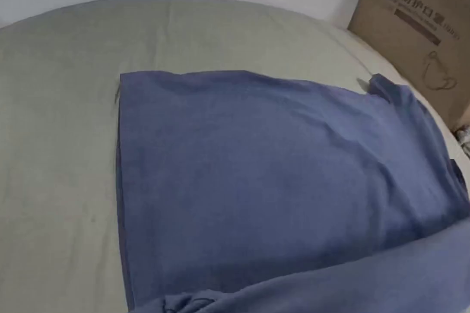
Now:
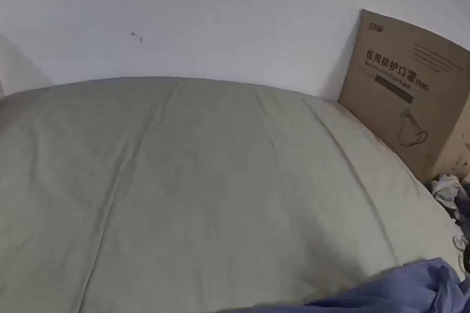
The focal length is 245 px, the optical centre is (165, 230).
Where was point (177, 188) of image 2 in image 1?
[234, 143]
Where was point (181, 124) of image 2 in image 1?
[198, 46]
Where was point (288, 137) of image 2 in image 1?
[330, 69]
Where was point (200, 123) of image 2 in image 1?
[223, 45]
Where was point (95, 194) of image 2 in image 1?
[102, 168]
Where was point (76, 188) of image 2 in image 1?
[65, 160]
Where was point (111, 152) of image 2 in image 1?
[109, 91]
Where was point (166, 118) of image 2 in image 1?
[174, 40]
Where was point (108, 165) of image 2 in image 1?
[110, 113]
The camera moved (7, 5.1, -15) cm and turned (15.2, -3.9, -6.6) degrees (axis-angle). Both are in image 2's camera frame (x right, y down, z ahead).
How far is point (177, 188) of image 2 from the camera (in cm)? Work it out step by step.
Match in image 1: (234, 143)
Lens distortion: too large to triangulate
Depth ≈ 38.0 cm
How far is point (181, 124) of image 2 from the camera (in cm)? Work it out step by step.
Match in image 1: (198, 46)
Lens distortion: too large to triangulate
Depth ≈ 53.5 cm
